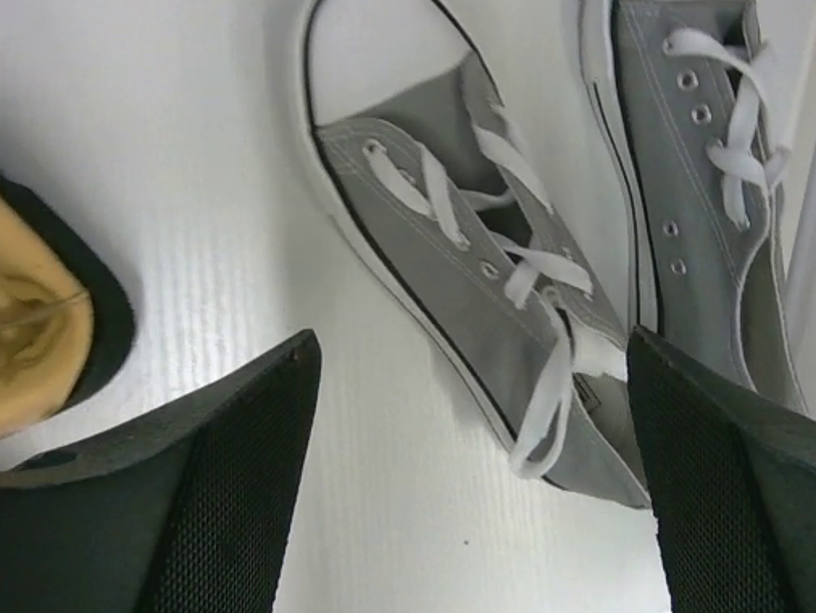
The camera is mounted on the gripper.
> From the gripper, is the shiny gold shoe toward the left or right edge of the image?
left
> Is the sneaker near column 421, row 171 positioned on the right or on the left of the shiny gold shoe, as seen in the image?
right
